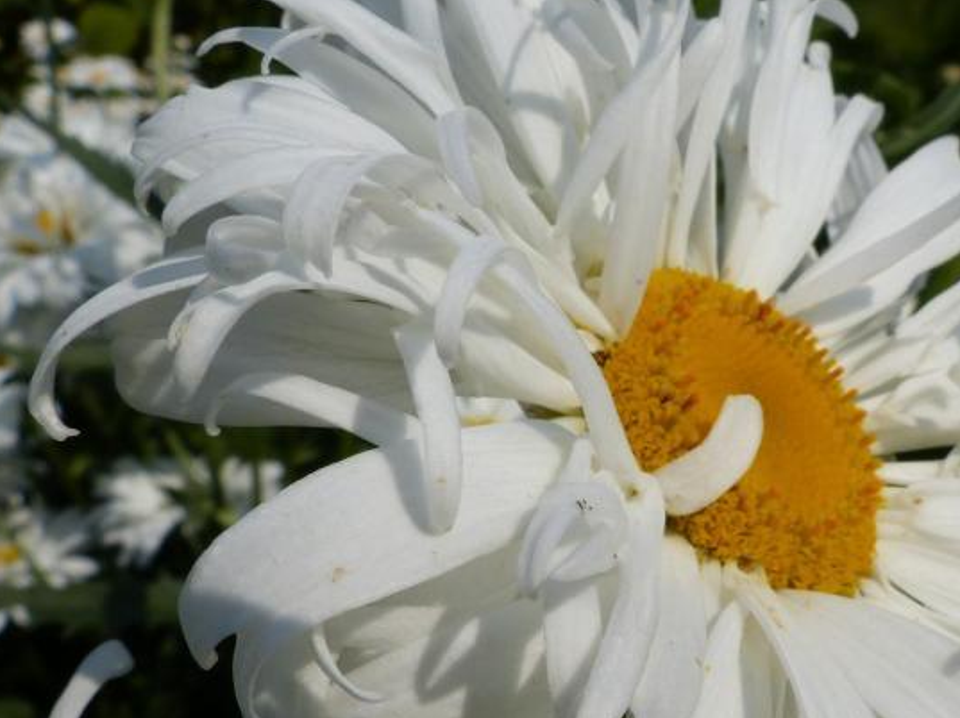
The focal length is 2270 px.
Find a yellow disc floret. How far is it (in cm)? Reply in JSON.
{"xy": [796, 447], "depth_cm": 17.8}
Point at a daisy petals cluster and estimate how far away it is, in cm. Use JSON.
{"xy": [633, 538], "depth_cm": 15.5}
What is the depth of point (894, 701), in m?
0.164
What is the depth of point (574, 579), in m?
0.147
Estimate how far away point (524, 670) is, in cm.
15.2
